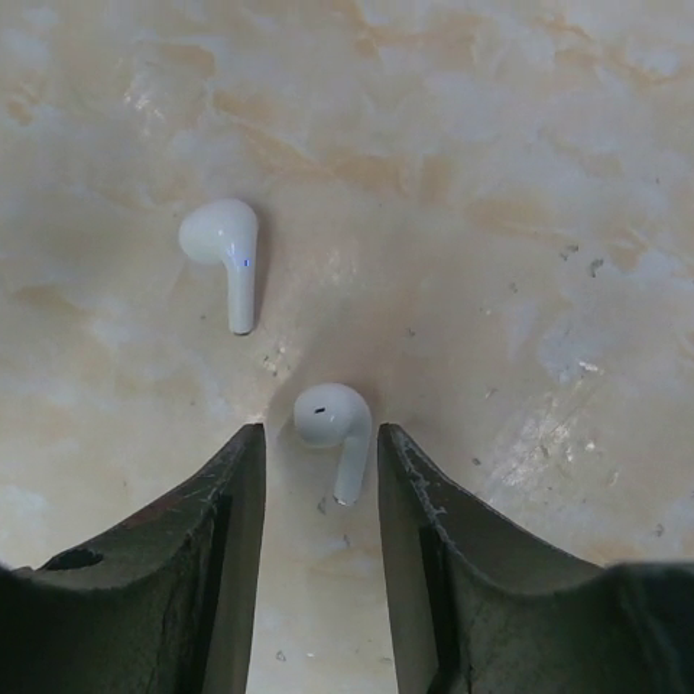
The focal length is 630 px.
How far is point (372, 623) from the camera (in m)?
0.166
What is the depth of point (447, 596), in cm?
6.3
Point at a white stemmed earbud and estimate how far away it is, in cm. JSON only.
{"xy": [331, 415], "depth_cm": 15.6}
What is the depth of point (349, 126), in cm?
14.6
